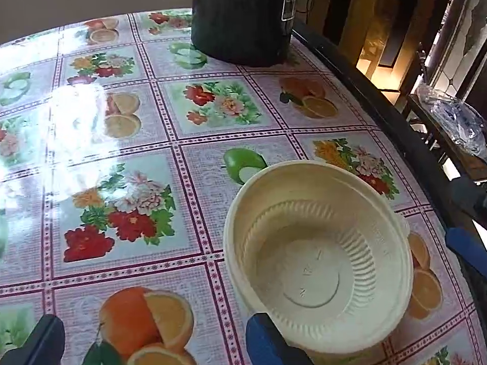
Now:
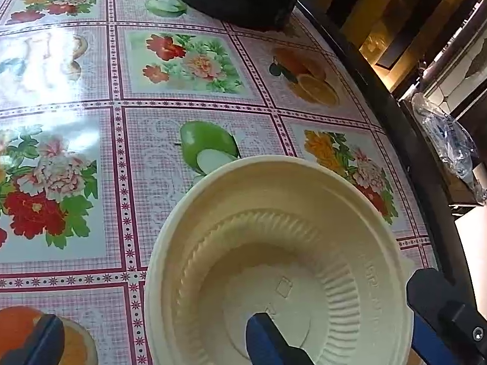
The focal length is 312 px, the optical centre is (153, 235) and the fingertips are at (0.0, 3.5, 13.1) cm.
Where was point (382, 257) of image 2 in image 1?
[386, 225]
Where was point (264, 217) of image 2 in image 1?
[292, 206]
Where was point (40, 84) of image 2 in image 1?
[111, 134]
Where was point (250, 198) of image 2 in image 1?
[279, 194]
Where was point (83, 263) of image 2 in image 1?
[173, 253]
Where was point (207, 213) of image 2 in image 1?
[252, 209]
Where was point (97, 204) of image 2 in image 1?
[176, 213]
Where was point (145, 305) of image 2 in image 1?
[221, 275]
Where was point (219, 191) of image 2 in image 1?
[257, 189]
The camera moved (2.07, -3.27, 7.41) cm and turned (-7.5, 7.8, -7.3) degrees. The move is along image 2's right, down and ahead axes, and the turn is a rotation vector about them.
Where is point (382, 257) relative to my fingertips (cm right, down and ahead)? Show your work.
Same point in image 1: (386, 225)
Lens distortion: too large to triangulate
Depth ≈ 14.1 cm
Right of the camera ≈ 12.9 cm
Down from the camera ≈ 1.2 cm
From the fingertips = (right, down, depth) - fingertips = (12.9, 1.2, 14.1) - (0.0, 3.5, 13.1) = (12.9, -2.3, 1.0) cm
Is that point where the fingertips would close? no
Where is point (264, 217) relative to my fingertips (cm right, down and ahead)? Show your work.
Same point in image 1: (292, 206)
Lens distortion: noticeable, but triangulation still works here
With the camera's turn undone = (292, 206) rotated by (7.5, -7.8, 7.3) degrees = (251, 181)
Shift in y = 181 - 217 = -36 px
Pixels from centre = 181 - 235 = -54 px
Depth = (focal length · move down - pixels from centre · move ahead) / shift = (312 · (-3.27) - (-54) · 7.41) / (-36) = (-1020.24 - (-400.14)) / (-36) = -620.1 / (-36) = 17.2 cm
Right of the camera ≈ 6.4 cm
Down from the camera ≈ -1.0 cm
From the fingertips = (right, down, depth) - fingertips = (6.4, -1.0, 17.2) - (0.0, 3.5, 13.1) = (6.4, -4.5, 4.1) cm
Is that point where the fingertips would close? no
